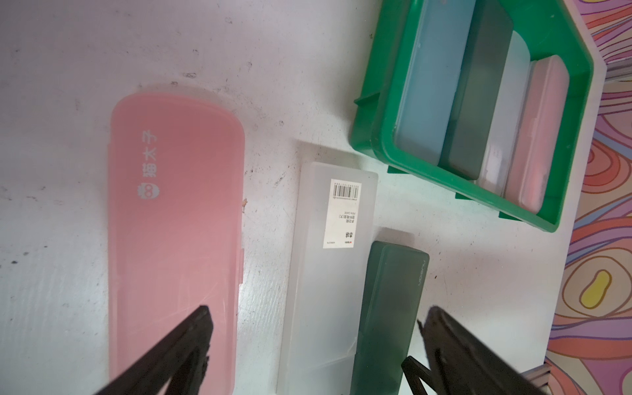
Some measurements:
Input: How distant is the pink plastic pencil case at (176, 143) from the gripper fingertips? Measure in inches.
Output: Approximately 5.0 inches
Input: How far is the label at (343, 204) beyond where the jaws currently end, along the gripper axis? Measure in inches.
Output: Approximately 4.1 inches
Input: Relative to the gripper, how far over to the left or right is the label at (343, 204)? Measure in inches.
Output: 0.9 inches to the right
